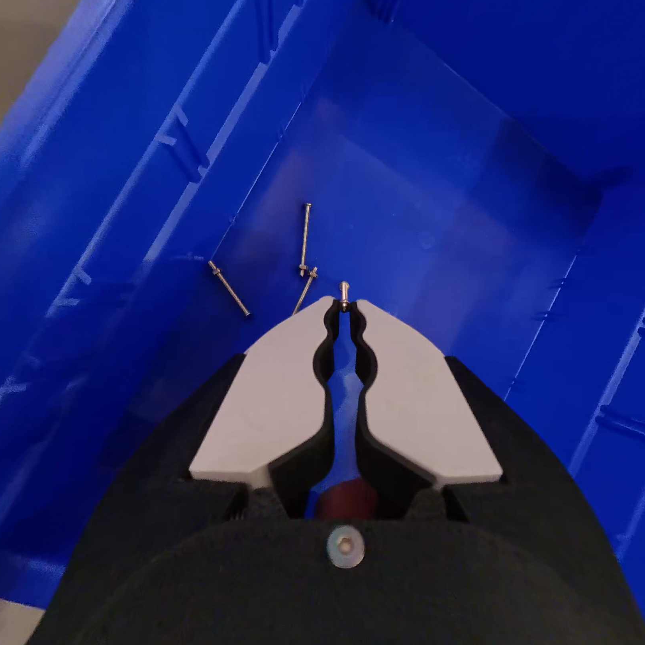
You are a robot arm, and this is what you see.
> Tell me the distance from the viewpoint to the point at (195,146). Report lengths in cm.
9.5
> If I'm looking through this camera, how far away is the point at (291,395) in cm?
8.3
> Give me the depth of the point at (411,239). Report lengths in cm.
17.3
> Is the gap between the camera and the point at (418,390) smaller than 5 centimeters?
No.
